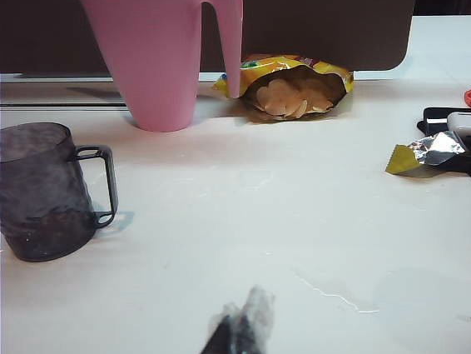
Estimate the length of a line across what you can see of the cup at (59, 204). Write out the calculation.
True span ≈ 11.6 cm
Edges: (59, 123), (59, 257)
Apparent span = 257 − 123 = 134 px
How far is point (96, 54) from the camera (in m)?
0.731
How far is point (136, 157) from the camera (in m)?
0.483
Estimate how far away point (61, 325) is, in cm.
27.0
